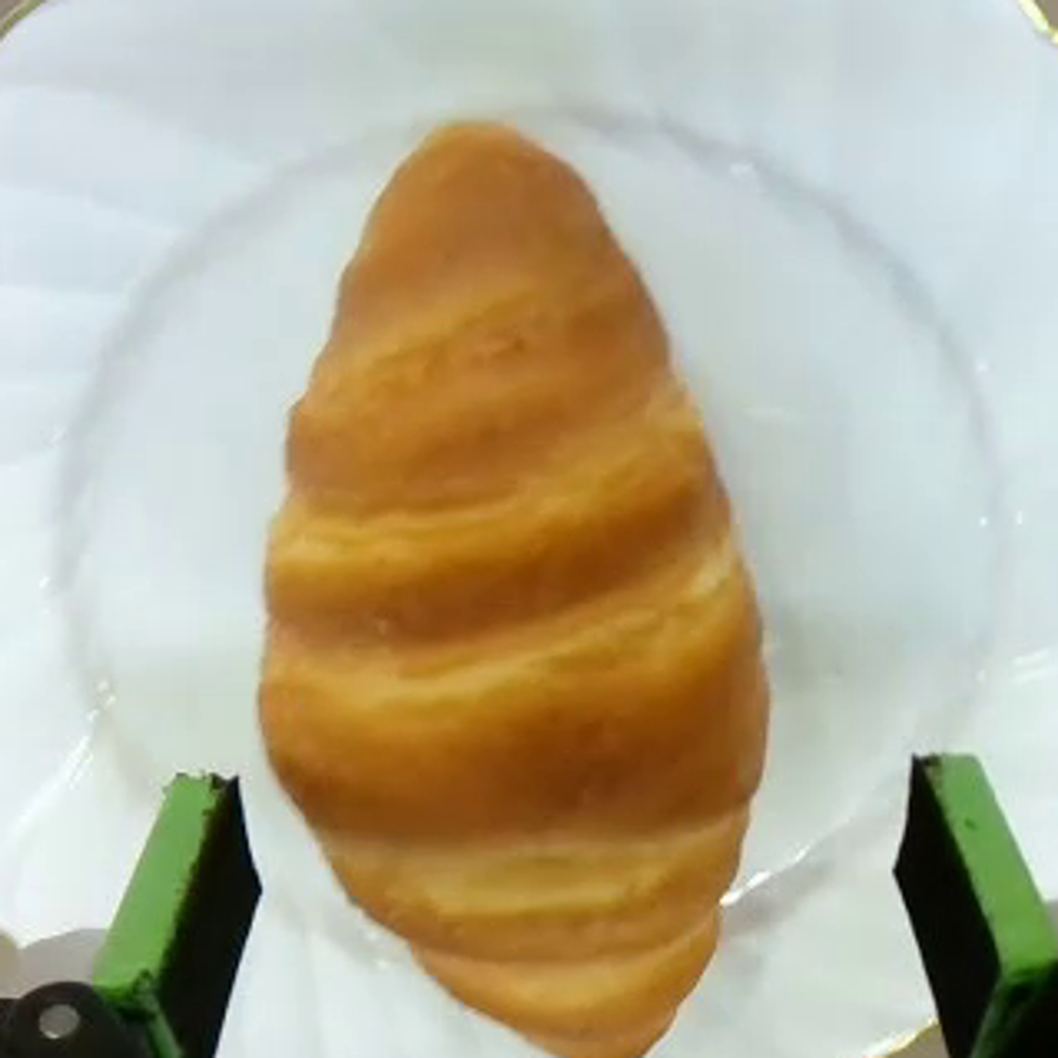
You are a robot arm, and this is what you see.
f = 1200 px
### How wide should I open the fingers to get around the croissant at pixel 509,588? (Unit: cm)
6 cm

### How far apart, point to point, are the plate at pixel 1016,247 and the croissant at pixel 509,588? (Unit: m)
0.08 m

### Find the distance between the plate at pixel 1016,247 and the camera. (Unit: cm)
15 cm

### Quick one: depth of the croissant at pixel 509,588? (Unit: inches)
5 in

